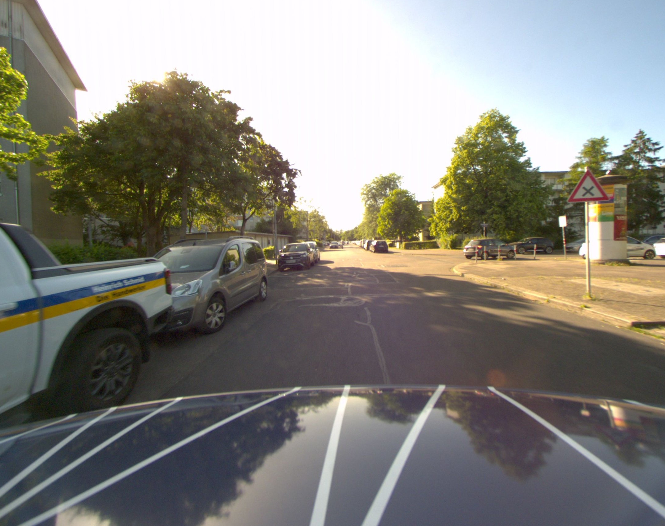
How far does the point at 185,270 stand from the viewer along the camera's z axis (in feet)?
22.1

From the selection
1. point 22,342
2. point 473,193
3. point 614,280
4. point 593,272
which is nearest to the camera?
point 22,342

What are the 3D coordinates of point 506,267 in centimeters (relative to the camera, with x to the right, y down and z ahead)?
(881, 19, 1361)

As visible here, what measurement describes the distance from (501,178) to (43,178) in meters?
43.9

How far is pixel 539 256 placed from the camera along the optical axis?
2134 centimetres

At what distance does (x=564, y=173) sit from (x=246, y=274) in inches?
2271

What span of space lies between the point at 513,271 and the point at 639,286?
4468 mm

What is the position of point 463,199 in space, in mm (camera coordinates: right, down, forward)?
(16056, -7776, 32913)

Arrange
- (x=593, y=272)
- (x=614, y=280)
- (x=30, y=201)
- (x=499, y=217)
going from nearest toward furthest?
1. (x=614, y=280)
2. (x=593, y=272)
3. (x=30, y=201)
4. (x=499, y=217)

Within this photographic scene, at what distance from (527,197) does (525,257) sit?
1356cm

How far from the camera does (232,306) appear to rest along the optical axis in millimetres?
5912

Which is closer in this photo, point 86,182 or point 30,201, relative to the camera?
point 86,182

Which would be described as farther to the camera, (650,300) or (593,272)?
(593,272)

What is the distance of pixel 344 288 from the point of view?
1005cm

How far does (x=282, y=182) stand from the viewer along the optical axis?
2547 cm

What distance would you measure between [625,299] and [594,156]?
38.3m

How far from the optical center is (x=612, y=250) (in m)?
12.2

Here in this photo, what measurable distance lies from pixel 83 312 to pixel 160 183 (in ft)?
48.8

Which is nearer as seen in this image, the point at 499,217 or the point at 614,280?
the point at 614,280

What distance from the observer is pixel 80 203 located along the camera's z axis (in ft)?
50.3

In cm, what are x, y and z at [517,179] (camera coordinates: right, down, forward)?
(2160, -968, 3085)

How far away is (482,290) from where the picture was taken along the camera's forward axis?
8.90m

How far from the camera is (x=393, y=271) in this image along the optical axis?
558 inches
